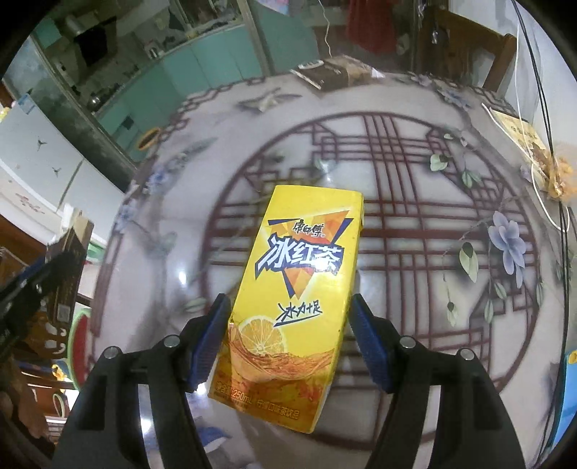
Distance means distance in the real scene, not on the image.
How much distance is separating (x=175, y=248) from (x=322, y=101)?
0.33 metres

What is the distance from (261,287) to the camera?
111 millimetres

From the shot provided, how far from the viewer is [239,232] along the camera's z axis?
0.798 feet

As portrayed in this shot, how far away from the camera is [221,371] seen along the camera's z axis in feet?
0.32

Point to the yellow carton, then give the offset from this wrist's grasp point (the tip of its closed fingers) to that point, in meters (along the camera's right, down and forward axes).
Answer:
[299, 285], offset (0.004, -0.016, -0.022)

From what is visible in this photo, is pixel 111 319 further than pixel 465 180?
Yes

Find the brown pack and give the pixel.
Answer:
(69, 267)

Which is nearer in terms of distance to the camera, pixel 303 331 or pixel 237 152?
pixel 303 331

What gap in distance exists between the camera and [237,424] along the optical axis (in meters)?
0.16

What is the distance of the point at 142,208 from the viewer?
305 millimetres

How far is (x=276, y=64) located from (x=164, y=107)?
6.017ft

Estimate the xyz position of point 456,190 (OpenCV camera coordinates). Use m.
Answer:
(0.204, -0.065, 0.208)

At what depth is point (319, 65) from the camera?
1.105 feet

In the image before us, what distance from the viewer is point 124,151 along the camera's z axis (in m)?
1.24

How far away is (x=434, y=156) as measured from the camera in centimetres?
23.5

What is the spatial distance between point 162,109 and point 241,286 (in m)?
2.62

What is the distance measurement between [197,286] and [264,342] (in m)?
0.16

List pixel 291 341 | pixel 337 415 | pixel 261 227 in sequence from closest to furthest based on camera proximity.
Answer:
1. pixel 291 341
2. pixel 261 227
3. pixel 337 415

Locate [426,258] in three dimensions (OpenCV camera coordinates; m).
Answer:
(0.134, 0.015, 0.188)
